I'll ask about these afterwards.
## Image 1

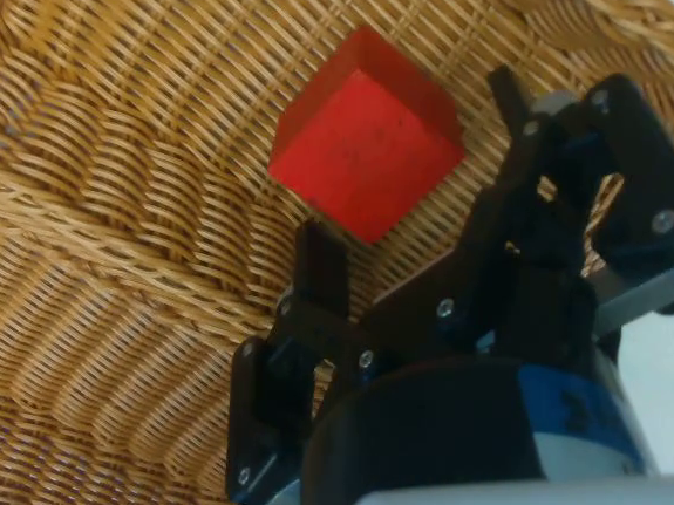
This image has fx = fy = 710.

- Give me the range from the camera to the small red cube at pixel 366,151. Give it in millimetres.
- 244 mm.
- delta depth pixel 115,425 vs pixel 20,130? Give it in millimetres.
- 148 mm.
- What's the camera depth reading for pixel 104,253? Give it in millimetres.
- 272 mm.
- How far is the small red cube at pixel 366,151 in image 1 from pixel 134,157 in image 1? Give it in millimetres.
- 103 mm.
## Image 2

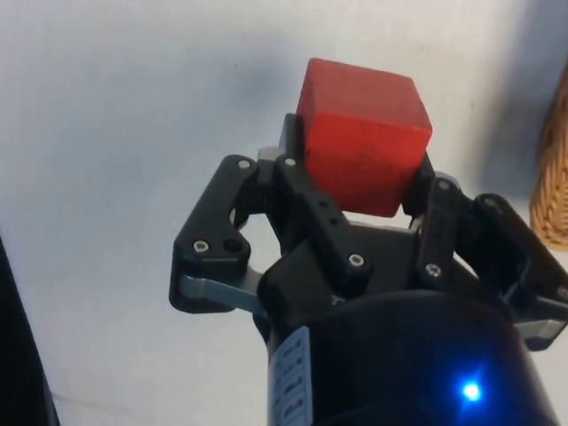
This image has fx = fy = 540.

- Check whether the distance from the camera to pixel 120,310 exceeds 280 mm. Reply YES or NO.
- YES.
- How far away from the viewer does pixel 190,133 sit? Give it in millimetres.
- 361 mm.
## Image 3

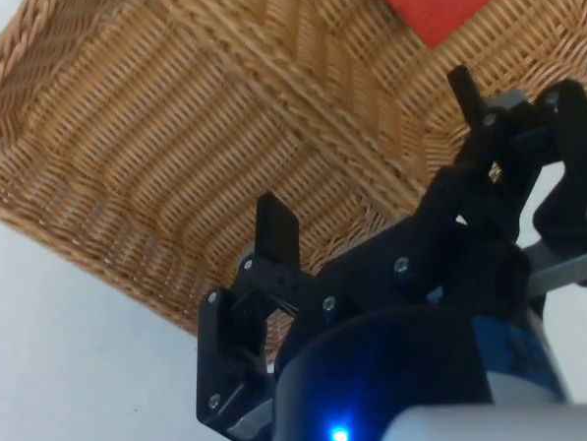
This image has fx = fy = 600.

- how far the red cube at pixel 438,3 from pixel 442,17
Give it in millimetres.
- 8 mm.
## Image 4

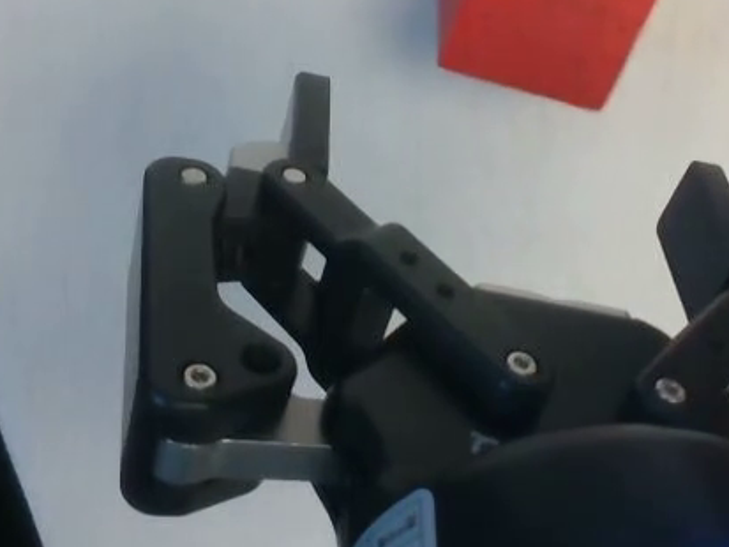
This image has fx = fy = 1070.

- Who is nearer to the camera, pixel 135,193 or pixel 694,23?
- Pixel 694,23.
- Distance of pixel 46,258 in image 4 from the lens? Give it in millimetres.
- 413 mm.
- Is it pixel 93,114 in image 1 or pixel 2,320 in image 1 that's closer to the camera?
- Pixel 93,114 in image 1.
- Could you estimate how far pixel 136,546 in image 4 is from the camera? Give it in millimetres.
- 525 mm.
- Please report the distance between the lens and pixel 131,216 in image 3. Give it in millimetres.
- 451 mm.
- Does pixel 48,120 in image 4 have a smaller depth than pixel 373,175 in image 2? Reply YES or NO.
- NO.
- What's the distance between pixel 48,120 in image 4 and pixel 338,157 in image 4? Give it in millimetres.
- 100 mm.
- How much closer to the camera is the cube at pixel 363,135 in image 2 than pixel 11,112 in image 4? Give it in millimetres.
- 179 mm.
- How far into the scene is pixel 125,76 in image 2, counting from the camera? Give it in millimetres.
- 333 mm.
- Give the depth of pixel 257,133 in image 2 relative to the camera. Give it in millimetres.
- 364 mm.
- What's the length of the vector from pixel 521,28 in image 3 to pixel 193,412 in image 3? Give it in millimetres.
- 471 mm.
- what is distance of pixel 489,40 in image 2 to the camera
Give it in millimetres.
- 332 mm.
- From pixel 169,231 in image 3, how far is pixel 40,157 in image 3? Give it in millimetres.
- 106 mm.
